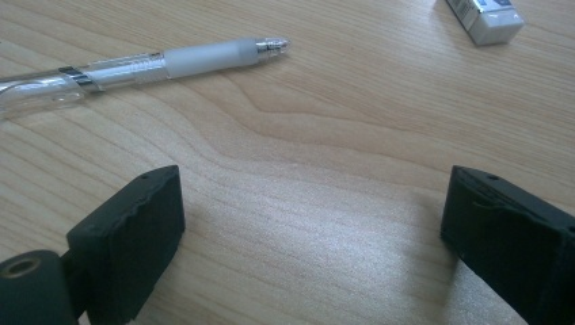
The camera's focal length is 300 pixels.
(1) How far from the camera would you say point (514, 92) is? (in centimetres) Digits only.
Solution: 12.7
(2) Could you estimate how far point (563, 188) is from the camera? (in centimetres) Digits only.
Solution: 10.7
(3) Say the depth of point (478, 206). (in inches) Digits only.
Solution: 2.8
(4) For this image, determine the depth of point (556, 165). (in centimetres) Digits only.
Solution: 11.2
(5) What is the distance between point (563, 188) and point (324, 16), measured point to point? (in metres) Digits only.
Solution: 0.125
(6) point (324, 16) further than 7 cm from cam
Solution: yep
